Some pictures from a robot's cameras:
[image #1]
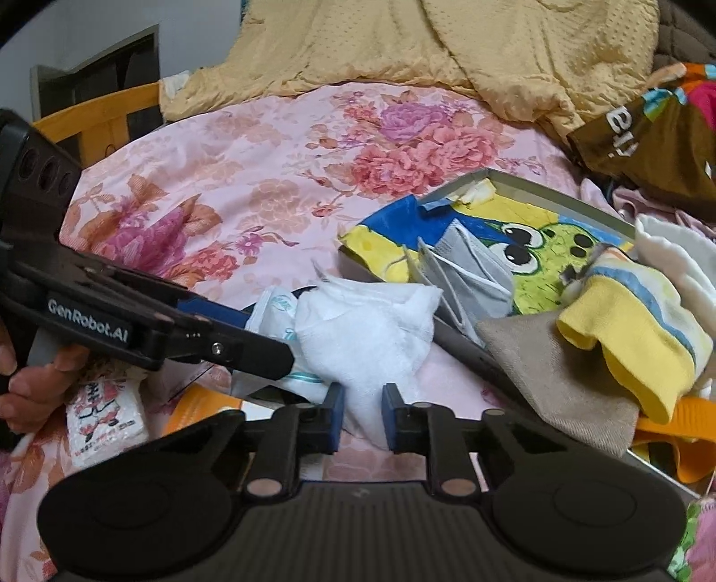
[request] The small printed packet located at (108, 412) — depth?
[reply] 128 mm
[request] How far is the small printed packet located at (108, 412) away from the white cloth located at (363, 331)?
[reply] 141 mm
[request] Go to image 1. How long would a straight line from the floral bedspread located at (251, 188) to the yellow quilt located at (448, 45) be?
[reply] 595 mm
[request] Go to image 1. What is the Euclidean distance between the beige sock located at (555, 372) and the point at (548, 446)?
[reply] 108 mm
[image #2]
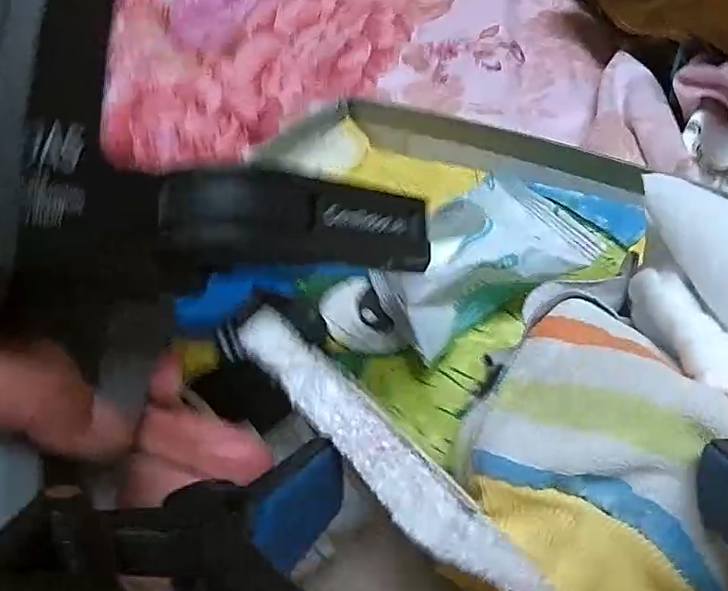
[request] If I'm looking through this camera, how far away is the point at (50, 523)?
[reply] 85 mm
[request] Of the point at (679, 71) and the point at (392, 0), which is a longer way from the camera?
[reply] The point at (392, 0)
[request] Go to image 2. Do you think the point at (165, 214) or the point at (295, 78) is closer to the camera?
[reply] The point at (165, 214)
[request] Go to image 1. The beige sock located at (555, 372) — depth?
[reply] 159 mm
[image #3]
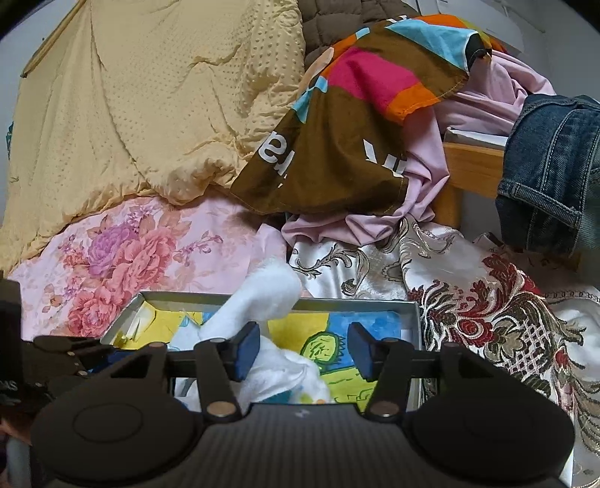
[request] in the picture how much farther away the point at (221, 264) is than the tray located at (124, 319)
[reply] 128 mm
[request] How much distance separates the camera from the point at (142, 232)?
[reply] 498 mm
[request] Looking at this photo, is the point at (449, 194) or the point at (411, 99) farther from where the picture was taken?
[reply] The point at (449, 194)
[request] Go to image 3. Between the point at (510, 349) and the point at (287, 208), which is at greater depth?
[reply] The point at (287, 208)
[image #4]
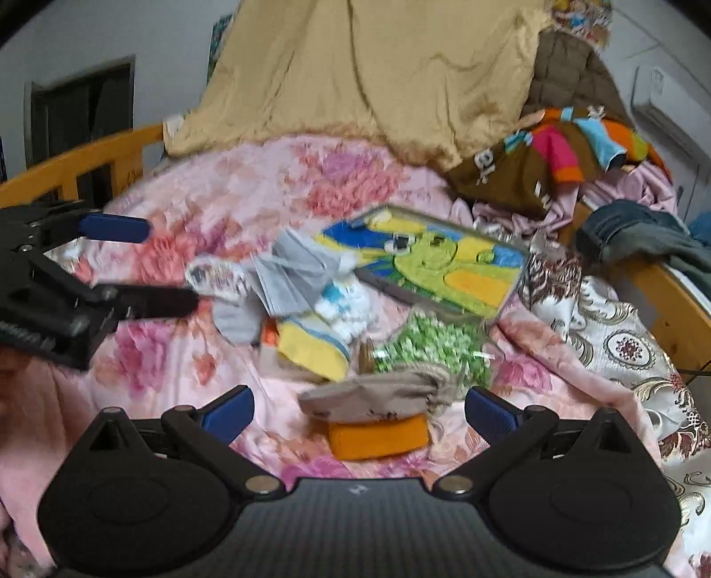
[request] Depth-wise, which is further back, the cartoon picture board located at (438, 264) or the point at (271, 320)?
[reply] The cartoon picture board located at (438, 264)
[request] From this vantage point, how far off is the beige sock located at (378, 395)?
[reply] 267 mm
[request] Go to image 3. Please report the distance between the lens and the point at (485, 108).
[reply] 267 mm
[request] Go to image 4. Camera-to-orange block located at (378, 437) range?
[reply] 293 mm
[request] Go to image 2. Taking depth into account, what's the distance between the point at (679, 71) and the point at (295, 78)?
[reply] 289 mm
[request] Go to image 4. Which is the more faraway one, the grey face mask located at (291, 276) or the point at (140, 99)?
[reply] The point at (140, 99)
